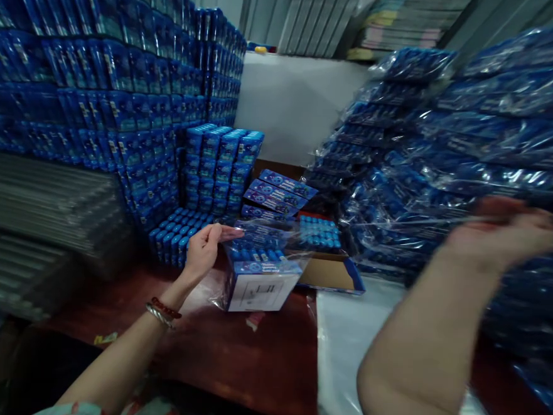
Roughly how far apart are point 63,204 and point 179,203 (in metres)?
0.321

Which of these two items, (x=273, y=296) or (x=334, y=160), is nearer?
(x=273, y=296)

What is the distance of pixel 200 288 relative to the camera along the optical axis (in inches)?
18.41

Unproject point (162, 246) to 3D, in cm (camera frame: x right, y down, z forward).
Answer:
(-27.0, 12.9, 42.9)

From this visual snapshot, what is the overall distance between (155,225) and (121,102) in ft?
1.128

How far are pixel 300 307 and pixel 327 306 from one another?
72 mm

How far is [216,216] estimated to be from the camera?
0.552m

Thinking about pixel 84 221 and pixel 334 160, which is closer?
pixel 84 221

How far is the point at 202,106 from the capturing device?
0.482 m

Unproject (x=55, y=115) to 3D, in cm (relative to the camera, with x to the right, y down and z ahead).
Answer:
(-34.3, -19.5, 22.2)

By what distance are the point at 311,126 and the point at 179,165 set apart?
628 mm

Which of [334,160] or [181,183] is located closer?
[181,183]

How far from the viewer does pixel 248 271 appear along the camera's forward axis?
363 millimetres

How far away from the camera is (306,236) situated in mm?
660

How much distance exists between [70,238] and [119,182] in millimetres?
151

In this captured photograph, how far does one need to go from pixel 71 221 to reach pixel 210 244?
22.7 centimetres

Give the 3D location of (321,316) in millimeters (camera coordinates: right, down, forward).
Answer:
(90, 318, 496)

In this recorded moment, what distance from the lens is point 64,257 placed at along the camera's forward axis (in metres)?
0.284

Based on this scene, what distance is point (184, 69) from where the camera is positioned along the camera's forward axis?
0.361m

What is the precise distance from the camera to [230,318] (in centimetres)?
44.3

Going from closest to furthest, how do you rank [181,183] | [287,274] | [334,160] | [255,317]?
[287,274], [255,317], [181,183], [334,160]

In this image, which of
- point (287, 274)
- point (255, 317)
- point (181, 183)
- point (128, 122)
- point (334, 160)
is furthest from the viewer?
point (334, 160)

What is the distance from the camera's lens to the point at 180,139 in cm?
43.1
